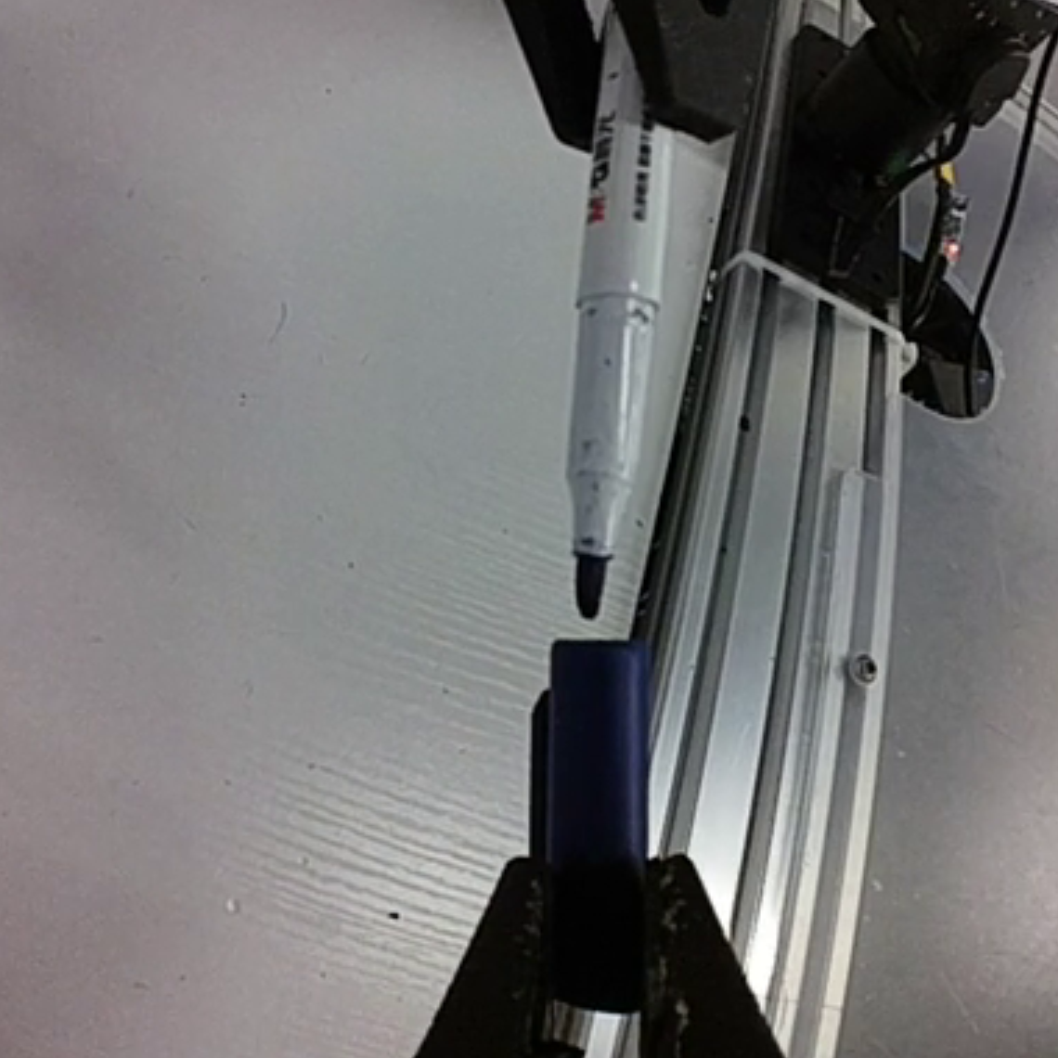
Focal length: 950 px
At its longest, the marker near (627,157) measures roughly 65 millimetres.
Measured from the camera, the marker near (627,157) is 111 millimetres away.
